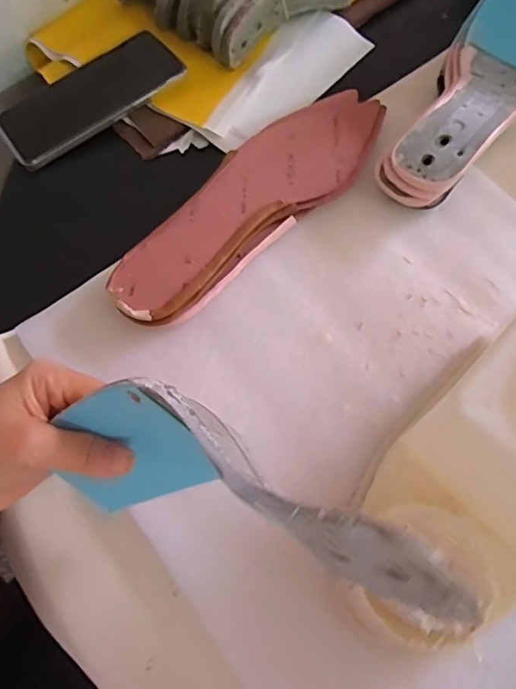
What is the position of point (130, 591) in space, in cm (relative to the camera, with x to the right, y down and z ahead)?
(-7.7, 14.8, 31.8)

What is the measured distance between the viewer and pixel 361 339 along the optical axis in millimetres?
374

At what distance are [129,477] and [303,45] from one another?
16.34 inches

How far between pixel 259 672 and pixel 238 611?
3.1cm

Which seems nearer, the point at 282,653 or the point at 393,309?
the point at 282,653

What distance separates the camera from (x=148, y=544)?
0.33 metres

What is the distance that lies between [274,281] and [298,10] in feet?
0.92

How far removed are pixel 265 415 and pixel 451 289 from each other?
0.17 m

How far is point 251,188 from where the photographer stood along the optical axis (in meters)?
0.40

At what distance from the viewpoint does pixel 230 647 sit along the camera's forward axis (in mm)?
298

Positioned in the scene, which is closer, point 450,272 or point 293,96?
point 450,272

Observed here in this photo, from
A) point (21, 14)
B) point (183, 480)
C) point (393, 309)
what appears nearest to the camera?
point (183, 480)

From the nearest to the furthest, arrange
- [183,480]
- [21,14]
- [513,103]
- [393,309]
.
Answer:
1. [183,480]
2. [393,309]
3. [513,103]
4. [21,14]

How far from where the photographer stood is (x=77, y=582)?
321 millimetres

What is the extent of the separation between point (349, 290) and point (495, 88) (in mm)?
218

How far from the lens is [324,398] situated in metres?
0.36

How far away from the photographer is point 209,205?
397mm

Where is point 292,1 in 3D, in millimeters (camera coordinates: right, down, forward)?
(31, -307, 468)

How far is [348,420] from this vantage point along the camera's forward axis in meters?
0.35

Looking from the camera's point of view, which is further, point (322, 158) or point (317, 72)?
point (317, 72)

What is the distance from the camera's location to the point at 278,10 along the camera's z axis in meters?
0.47

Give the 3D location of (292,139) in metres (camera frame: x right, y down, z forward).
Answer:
(0.028, -0.169, 0.432)

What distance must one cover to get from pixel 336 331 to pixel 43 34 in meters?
0.41
